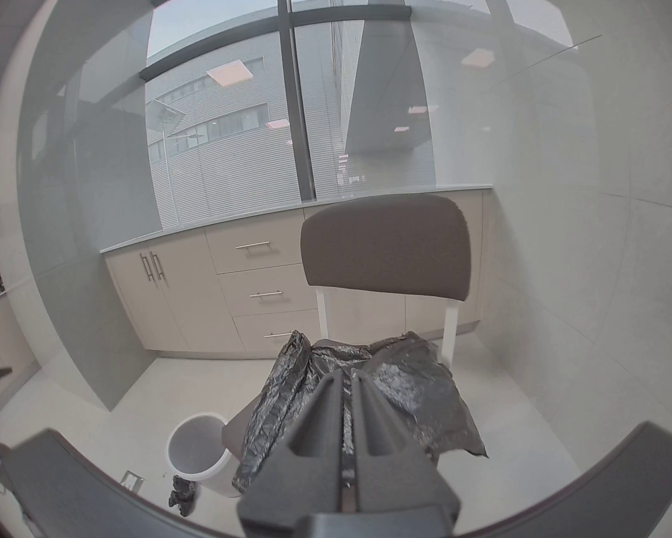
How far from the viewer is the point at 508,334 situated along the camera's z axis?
30.00 inches

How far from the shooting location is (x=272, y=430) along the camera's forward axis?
0.327 meters

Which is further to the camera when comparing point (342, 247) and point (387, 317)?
point (387, 317)

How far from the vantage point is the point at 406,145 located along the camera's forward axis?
1.164 metres

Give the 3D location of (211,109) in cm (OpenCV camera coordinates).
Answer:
(-81.7, -101.2, 107.5)

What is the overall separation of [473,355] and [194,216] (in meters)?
1.924

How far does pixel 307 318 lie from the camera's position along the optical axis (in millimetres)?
981

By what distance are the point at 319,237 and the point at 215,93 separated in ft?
4.546

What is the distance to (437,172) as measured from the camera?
3.784 ft

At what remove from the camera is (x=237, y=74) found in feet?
3.234

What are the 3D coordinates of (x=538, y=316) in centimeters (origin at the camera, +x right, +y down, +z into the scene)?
(72.5, 18.0, 58.8)

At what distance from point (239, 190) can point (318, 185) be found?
0.526 metres

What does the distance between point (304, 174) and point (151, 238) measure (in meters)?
0.859

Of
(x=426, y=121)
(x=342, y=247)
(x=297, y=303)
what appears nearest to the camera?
(x=342, y=247)

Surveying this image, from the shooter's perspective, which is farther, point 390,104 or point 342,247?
point 390,104

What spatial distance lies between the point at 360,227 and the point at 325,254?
0.107 meters

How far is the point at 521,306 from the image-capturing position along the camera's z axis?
67.6 cm

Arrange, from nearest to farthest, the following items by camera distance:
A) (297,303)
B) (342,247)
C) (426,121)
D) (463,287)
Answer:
(463,287) < (342,247) < (297,303) < (426,121)

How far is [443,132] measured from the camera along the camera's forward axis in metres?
0.979

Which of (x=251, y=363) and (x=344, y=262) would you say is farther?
(x=251, y=363)

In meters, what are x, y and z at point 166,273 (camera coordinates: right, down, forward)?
(-0.838, 0.030, 0.913)

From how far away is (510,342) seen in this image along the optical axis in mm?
756

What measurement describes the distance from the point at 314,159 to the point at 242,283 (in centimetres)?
79.8
